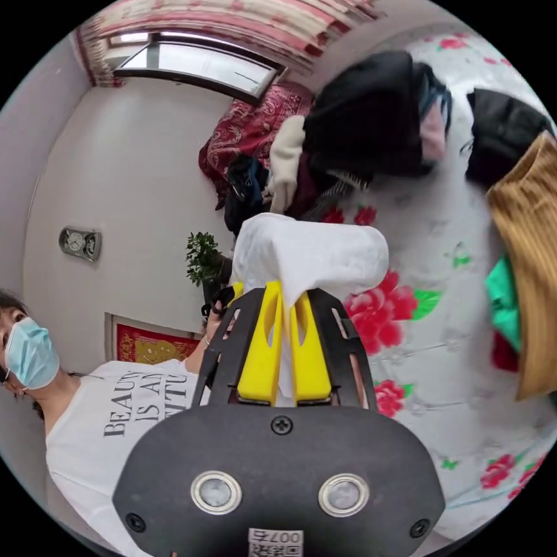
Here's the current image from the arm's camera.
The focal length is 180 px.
Depth of pixel column 167, row 355 from the viewer?
A: 0.9 m
B: 0.5 m
C: 1.7 m
C
How far is pixel column 143, row 232 from where the picture was taken?
A: 1.2 m
B: 12.3 m
C: 5.7 m
D: 2.7 m
A
